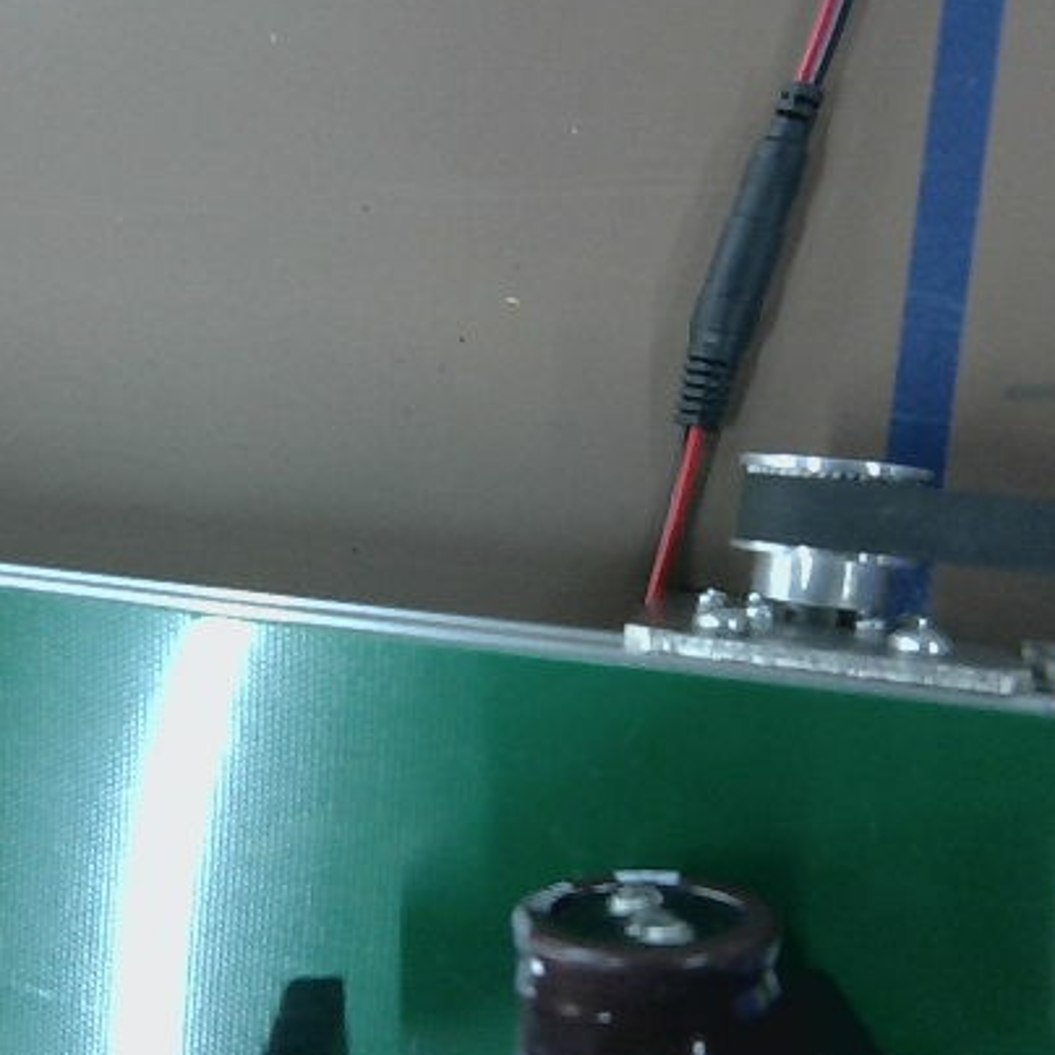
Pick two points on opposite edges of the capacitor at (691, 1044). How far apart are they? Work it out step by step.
Real size ≈ 3.2 cm
Endpoints: (518, 1048), (800, 1043)
Size in the image = √((800 − 518)² + (1048 − 1043)²) = 282 px
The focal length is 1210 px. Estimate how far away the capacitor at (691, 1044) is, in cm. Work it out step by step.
Depth = focal length × real size / size in the image = 1210 × 3.2 / 282 = 13.7 cm
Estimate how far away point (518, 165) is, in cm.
22.1
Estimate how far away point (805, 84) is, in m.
0.205
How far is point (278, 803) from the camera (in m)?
0.171
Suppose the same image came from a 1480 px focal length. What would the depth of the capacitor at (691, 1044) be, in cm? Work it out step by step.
Depth = focal length × real size / size in the image = 1480 × 3.2 / 282 = 16.8 cm
